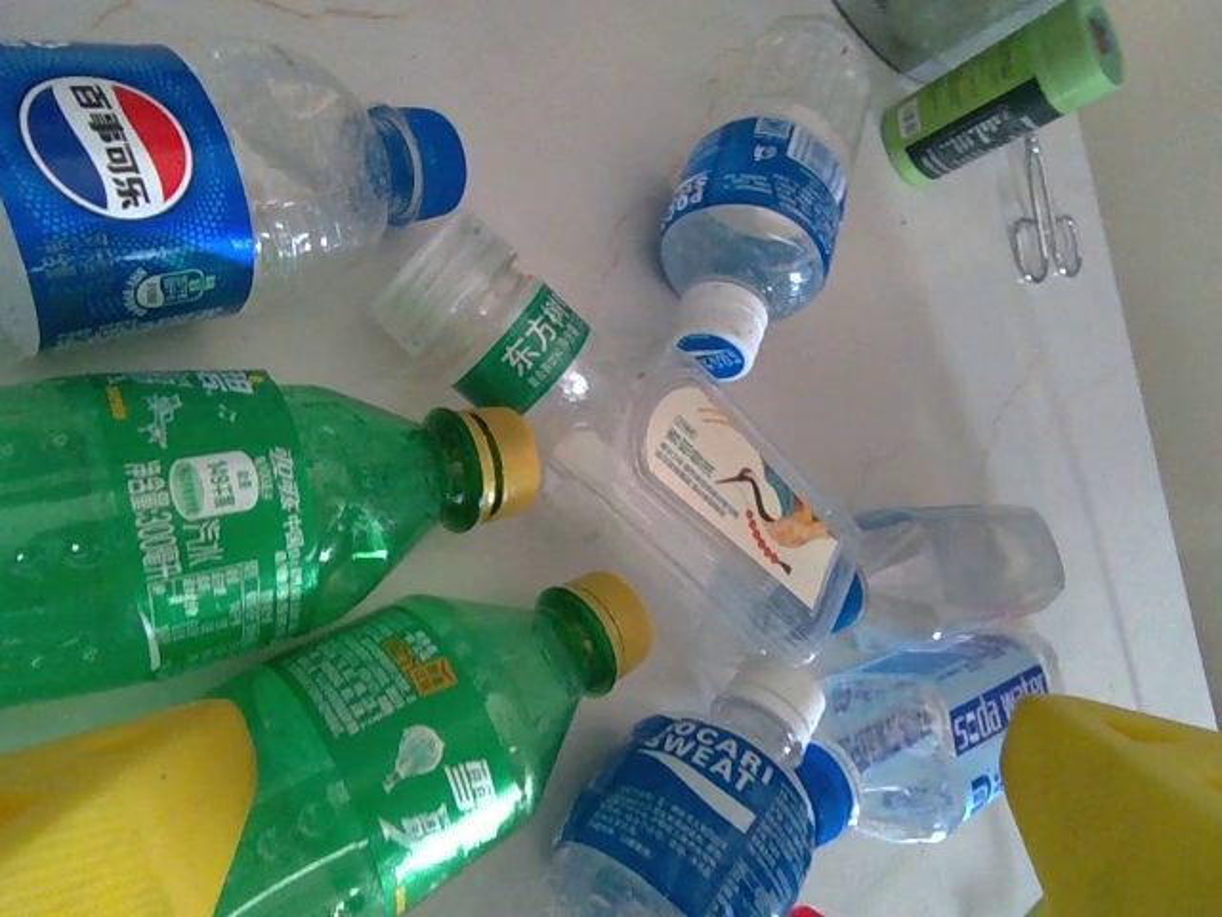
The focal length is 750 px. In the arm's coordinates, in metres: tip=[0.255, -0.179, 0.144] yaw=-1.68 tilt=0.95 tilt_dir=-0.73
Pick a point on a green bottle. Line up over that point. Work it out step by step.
Green bottle: at (419, 746)
Where the gripper would land: (399, 713)
Offset right in the picture ≈ 0.005 m
Offset up in the picture ≈ -0.006 m
Picture right, in the arm's axes = (cos(yaw), sin(yaw)) = (cos(-1.68), sin(-1.68)) = (-0.109, -0.994)
Picture up, in the arm's axes = (-sin(yaw), cos(yaw)) = (0.994, -0.109)
Move = offset right × picture right + offset up × picture up = 0.005 × (-0.109, -0.994) + (-0.006) × (0.994, -0.109) = (-0.007, -0.004) m
Goal = tip + move = (0.255, -0.179) + (-0.007, -0.004) = (0.248, -0.183) m
Length of the move = √((-0.007)² + (-0.004)²) = 0.008 m
Lined up already (within 0.02 m)? 0.008 < 0.02, so yes
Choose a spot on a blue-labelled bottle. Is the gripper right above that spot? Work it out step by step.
Blue-labelled bottle: at (736, 814)
Where the gripper would land: (399, 713)
Offset right in the picture ≈ 0.092 m
Offset up in the picture ≈ -0.028 m
Picture right, in the arm's axes = (cos(yaw), sin(yaw)) = (cos(-1.68), sin(-1.68)) = (-0.109, -0.994)
Picture up, in the arm's axes = (-sin(yaw), cos(yaw)) = (0.994, -0.109)
Move = offset right × picture right + offset up × picture up = 0.092 × (-0.109, -0.994) + (-0.028) × (0.994, -0.109) = (-0.038, -0.088) m
Goal = tip + move = (0.255, -0.179) + (-0.038, -0.088) = (0.217, -0.267) m
Length of the move = √((-0.038)² + (-0.088)²) = 0.096 m
Lined up (within 0.02 m)? 0.096 ≥ 0.02, so no
